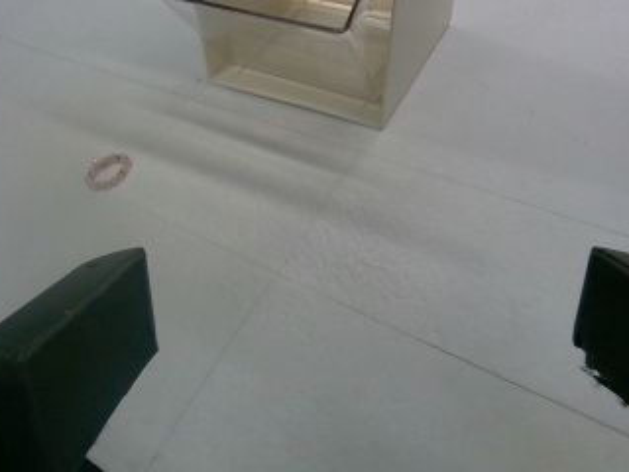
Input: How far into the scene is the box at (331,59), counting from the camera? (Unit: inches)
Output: About 10.7in from the camera.
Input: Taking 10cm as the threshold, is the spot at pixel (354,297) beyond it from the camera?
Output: Yes
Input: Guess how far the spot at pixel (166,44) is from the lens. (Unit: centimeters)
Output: Roughly 34.8cm from the viewpoint.
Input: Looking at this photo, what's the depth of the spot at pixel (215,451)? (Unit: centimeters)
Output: Roughly 17.6cm from the viewpoint.
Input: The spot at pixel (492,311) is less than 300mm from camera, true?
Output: Yes
